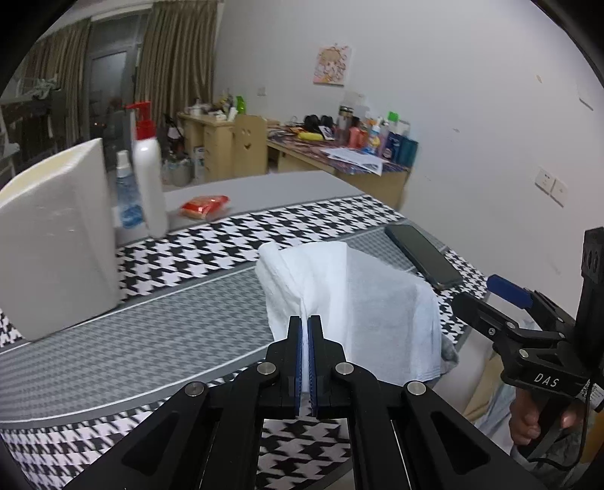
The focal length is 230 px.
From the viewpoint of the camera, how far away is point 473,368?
0.20 metres

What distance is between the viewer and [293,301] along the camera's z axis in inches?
5.44

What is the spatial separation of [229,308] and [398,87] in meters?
1.30

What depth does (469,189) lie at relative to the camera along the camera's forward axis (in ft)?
2.72

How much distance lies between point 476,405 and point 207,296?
12.67 inches

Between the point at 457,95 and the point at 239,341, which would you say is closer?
the point at 239,341

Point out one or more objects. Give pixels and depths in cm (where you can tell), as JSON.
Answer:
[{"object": "white cloth", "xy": [350, 298]}, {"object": "houndstooth mat", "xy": [211, 260], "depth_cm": 28.2}, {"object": "small blue bottle", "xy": [127, 196], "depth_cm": 28.2}]

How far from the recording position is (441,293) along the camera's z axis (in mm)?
301

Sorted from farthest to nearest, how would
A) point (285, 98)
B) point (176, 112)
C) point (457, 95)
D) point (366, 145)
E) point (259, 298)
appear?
point (176, 112) > point (285, 98) > point (366, 145) > point (457, 95) > point (259, 298)

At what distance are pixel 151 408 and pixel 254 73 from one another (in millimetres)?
2640

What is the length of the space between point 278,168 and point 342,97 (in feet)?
2.38

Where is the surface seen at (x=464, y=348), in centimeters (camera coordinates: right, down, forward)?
(20.2, 10.7, 22.6)

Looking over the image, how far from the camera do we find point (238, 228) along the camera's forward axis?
0.35 metres

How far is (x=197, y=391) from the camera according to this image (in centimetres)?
6.1

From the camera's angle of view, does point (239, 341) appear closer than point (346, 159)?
Yes

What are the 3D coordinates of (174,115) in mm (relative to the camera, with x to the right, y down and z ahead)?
(-1917, -2188, 2545)

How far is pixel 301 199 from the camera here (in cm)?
46.1

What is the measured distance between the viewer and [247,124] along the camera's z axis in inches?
39.24
